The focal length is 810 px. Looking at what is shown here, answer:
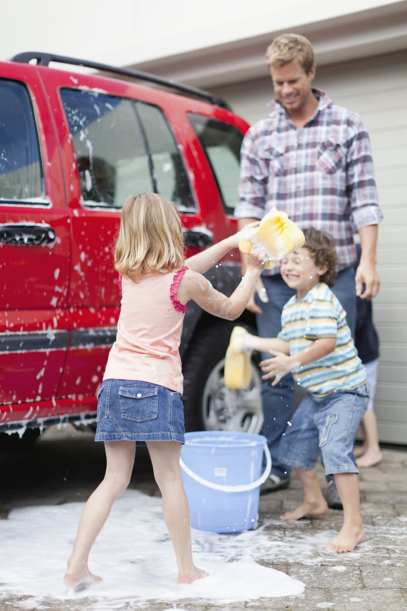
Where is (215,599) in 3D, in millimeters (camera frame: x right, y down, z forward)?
(42, 1010, 2781)

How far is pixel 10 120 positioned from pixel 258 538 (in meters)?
2.18

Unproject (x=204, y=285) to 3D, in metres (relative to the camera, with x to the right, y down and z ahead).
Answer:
(0.00, -0.07, 2.93)

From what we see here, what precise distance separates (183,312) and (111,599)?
1034 millimetres

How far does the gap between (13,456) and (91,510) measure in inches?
110

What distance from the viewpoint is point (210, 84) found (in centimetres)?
676

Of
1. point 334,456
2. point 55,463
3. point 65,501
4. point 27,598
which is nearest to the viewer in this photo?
point 27,598

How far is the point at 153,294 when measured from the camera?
9.44 feet

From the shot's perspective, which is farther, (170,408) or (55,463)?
(55,463)

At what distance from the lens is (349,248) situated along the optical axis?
4211 millimetres

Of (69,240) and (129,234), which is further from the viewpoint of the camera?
(69,240)

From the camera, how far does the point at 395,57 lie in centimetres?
575

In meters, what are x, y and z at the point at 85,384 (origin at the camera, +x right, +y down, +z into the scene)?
(-0.57, 0.38, 3.87)

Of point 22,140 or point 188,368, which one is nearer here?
point 22,140

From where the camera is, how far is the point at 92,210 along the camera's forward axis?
3892 millimetres

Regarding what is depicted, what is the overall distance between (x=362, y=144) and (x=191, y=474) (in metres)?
1.88

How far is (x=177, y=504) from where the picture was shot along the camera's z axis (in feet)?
9.50

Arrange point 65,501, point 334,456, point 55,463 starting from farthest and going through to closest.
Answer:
point 55,463 > point 65,501 > point 334,456

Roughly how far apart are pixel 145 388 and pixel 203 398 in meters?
1.55

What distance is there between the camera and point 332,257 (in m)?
3.71

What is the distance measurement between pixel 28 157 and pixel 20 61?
0.62m

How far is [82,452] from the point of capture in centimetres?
559

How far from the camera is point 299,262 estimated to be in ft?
11.9
